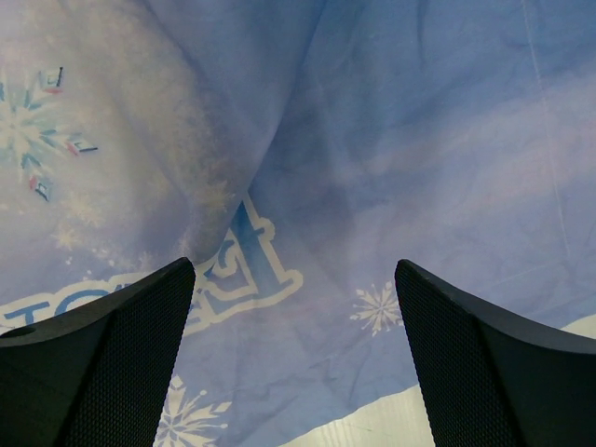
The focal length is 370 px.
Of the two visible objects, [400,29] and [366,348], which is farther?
[366,348]

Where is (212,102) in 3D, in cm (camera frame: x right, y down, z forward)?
(-3.3, -4.6, 13.8)

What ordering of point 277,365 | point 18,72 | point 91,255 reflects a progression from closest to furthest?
point 18,72
point 91,255
point 277,365

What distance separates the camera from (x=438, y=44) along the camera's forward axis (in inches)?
6.28

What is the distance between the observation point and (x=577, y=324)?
8.61 inches

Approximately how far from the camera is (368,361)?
21.8 cm

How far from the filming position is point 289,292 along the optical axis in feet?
0.64

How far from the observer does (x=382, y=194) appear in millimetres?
182

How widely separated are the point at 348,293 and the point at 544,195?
0.11 m

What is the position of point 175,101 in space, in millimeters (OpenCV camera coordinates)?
(-45, -44, 133)

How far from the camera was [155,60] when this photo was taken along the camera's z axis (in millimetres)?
130

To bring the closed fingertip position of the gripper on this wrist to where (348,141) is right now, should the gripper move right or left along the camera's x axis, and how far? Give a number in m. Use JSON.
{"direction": "right", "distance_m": 0.026}

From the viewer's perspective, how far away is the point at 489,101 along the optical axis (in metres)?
0.17

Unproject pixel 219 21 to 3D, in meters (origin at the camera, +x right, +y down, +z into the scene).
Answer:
(-0.031, -0.077, 0.139)

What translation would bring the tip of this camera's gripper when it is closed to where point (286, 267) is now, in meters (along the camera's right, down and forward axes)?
(-0.004, 0.005, 0.042)

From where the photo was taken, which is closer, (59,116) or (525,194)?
(59,116)

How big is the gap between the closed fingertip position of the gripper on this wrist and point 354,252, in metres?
0.05

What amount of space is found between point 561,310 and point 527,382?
0.19 meters

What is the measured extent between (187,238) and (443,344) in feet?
0.34

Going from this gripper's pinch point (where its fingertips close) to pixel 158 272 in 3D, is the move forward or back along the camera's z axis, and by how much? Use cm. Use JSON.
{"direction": "back", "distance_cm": 2.3}

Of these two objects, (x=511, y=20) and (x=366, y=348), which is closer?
(x=511, y=20)

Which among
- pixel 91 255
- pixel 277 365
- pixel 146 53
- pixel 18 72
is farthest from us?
pixel 277 365

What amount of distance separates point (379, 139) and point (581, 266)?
141 millimetres

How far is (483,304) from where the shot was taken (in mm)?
98

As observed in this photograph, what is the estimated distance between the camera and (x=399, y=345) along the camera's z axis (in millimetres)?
216

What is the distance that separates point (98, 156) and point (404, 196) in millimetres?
148
